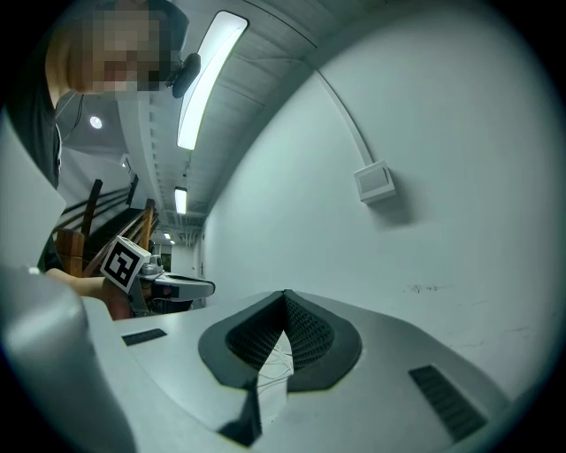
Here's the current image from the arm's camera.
Give me the depth of pixel 304,163.
52.2 centimeters
Find the difference in distance from the camera, pixel 350,291 versus pixel 180,284.
15.2 centimeters
Now determine: pixel 249,294 or pixel 178,195, which is farther from the camera?
Pixel 178,195
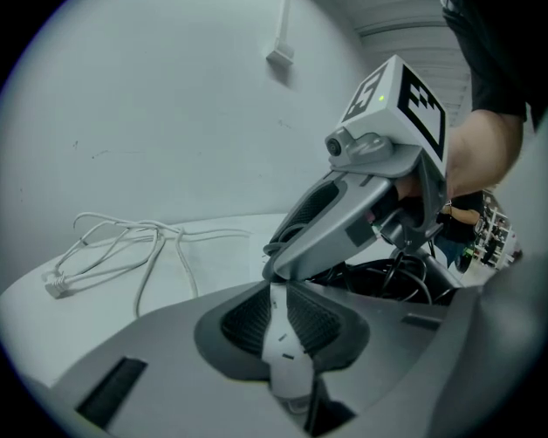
Give me the depth of pixel 175,115.
21.2 centimeters
Find the difference in distance from the camera, pixel 176,211 versus pixel 325,187.
16.2 centimeters
Now determine: pixel 165,250 or pixel 308,123, which is farther from the camera?
Pixel 308,123
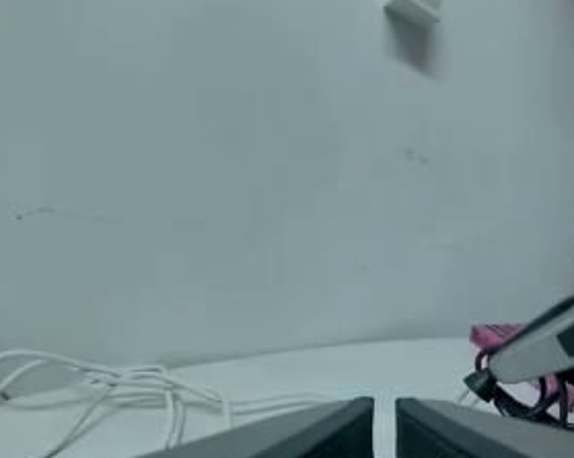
Give me the depth of pixel 237,183.
38.7 centimeters
Find the difference in distance from the camera, pixel 523,54 versus pixel 157,153.
19.2 centimeters
Now determine: pixel 523,395 or pixel 498,311, which is farther from the camera?
Pixel 498,311
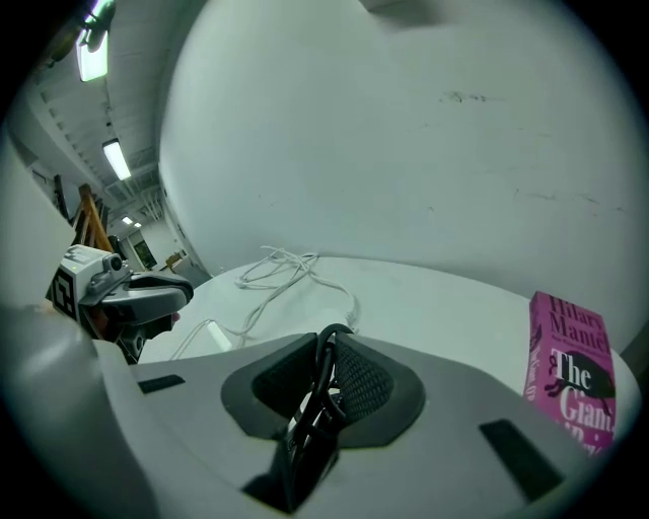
Give me the depth of pixel 320,318.
25.4 centimeters
